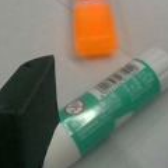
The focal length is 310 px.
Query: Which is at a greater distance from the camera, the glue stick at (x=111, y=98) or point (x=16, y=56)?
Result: point (x=16, y=56)
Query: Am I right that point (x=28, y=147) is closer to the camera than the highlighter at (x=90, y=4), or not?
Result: yes
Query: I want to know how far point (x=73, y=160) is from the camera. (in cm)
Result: 15.0 centimeters
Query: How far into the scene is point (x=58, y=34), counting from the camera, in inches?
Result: 8.5 inches
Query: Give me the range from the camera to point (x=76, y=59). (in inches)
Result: 8.0 inches
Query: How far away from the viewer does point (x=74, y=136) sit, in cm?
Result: 14.8 centimeters
